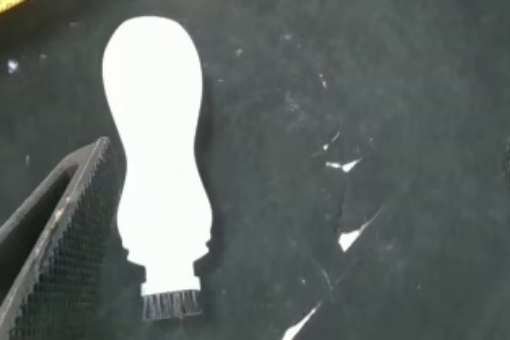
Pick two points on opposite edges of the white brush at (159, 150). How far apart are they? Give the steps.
Actual size ≈ 14.8 cm
Opposite edges: (146, 17), (176, 316)
Size in the image = √((176 − 146)² + (316 − 17)²) = 301 px
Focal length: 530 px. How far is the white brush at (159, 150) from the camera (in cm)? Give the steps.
Depth = focal length × actual size / size in the image = 530 × 14.8 / 301 = 26.1 cm
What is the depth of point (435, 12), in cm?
37.8
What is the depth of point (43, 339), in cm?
8.4
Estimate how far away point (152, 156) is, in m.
0.248
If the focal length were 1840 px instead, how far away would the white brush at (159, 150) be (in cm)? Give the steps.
Depth = focal length × actual size / size in the image = 1840 × 14.8 / 301 = 90.5 cm
